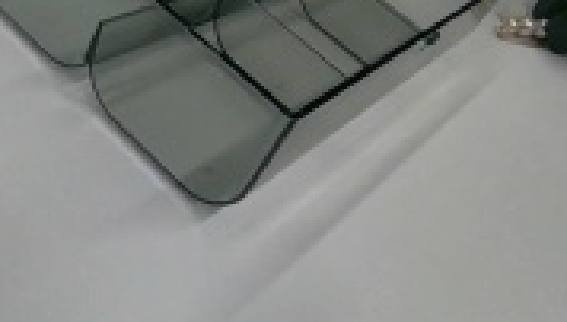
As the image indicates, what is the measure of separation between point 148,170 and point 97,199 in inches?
0.79

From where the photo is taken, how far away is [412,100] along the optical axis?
287 mm

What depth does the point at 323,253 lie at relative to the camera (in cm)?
20.5

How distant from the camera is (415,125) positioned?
0.274 meters

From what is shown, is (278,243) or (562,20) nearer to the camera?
(278,243)

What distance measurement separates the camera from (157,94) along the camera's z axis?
0.184m

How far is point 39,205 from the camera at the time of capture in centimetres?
16.9

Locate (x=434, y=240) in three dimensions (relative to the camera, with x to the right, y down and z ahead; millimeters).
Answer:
(47, 25, 232)

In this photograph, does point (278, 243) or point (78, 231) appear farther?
point (278, 243)

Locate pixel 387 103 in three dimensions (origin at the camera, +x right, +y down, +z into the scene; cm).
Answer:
(3.9, -2.2, 27.5)

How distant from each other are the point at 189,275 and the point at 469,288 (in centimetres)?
9.4

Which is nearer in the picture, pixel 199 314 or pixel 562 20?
pixel 199 314

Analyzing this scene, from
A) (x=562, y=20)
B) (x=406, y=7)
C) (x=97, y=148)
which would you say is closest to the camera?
(x=97, y=148)

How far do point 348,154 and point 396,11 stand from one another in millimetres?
112

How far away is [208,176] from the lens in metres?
0.187

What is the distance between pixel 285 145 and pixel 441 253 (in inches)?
3.14

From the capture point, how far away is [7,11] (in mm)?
206

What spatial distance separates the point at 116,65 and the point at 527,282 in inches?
5.90

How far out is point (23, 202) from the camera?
167 mm

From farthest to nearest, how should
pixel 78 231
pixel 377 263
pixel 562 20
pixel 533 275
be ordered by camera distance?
pixel 562 20 > pixel 533 275 > pixel 377 263 > pixel 78 231

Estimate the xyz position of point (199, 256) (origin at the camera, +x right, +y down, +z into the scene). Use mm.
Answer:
(-23, 25, 183)

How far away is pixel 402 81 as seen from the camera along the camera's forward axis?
281 mm

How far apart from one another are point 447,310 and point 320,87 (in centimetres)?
9.0
